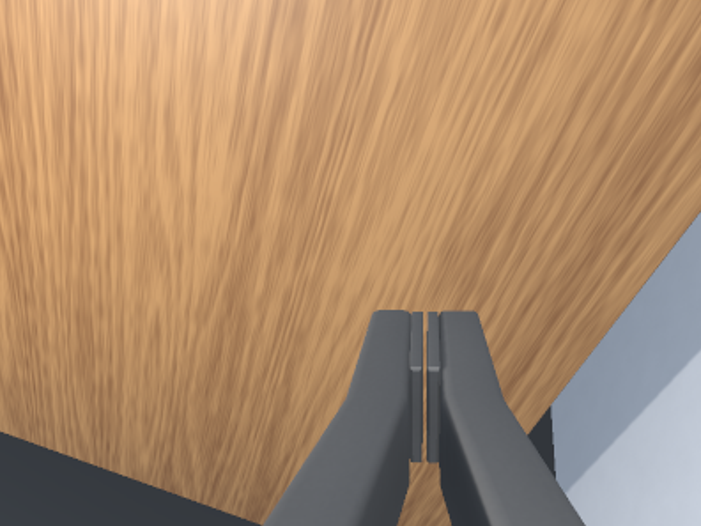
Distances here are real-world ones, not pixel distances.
Prompt: What is the Euclidean distance between the spot at pixel (321, 30) and the spot at pixel (126, 457)? No need to be exact. Write numbers in words.
Response: ninety-one centimetres

Prompt: How far into the scene is the spot at pixel (673, 417), counting from the camera? No need to be exact. Write numbers in words.
Response: ninety-six centimetres

Prompt: Range to the spot at pixel (126, 457)? No need to be exact. Write numbers in words.
Response: one hundred nine centimetres

Prompt: Camera-wise, the spot at pixel (436, 505) or the spot at pixel (485, 243), which is closer?
Response: the spot at pixel (485, 243)

